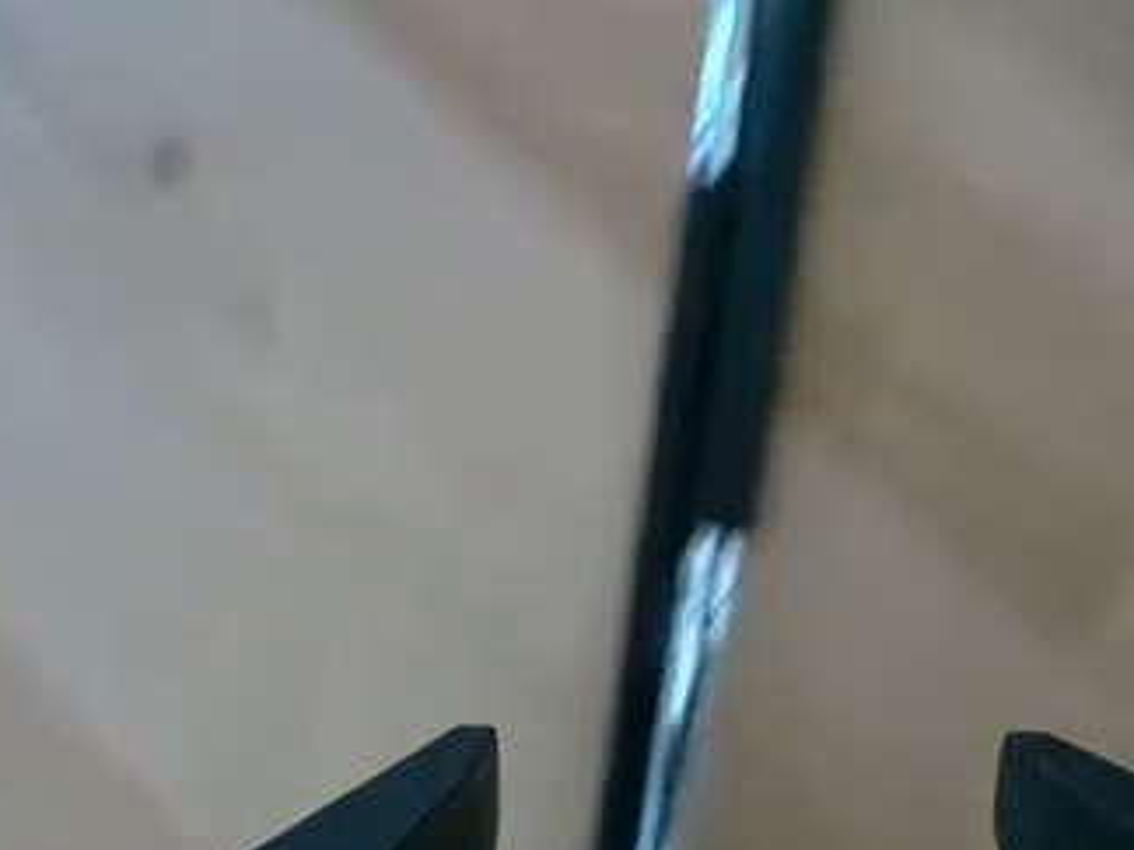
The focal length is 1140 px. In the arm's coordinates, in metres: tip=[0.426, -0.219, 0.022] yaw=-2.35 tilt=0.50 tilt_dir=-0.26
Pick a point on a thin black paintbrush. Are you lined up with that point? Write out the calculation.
Thin black paintbrush: pixel (764, 5)
Where the gripper would land: (779, 760)
Error right in the image: about 0.001 m
Error up in the image: about 0.088 m
Image right, in the arm's axes = (cos(yaw), sin(yaw)) = (cos(-2.35), sin(-2.35)) = (-0.703, -0.711)
Image up, in the arm's axes = (-sin(yaw), cos(yaw)) = (0.711, -0.703)
Move = error right * image right + error up * image up = 0.001 * (-0.703, -0.711) + 0.088 * (0.711, -0.703) = (0.062, -0.063) m
Target = tip + move = (0.426, -0.219) + (0.062, -0.063) = (0.488, -0.282) m
Length of the move = sqrt(0.062^2 + (-0.063)^2) = 0.088 m
Lined up (within 0.02 m)? 0.088 >= 0.02, so no
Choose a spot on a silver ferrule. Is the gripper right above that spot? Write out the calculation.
Silver ferrule: pixel (705, 606)
Where the gripper would land: (779, 760)
Error right in the image: about -0.008 m
Error up in the image: about 0.018 m
Image right, in the arm's axes = (cos(yaw), sin(yaw)) = (cos(-2.35), sin(-2.35)) = (-0.703, -0.711)
Image up, in the arm's axes = (-sin(yaw), cos(yaw)) = (0.711, -0.703)
Move = error right * image right + error up * image up = -0.008 * (-0.703, -0.711) + 0.018 * (0.711, -0.703) = (0.018, -0.007) m
Target = tip + move = (0.426, -0.219) + (0.018, -0.007) = (0.444, -0.226) m
Length of the move = sqrt(0.018^2 + (-0.007)^2) = 0.019 m
Lined up (within 0.02 m)? 0.019 < 0.02, so yes
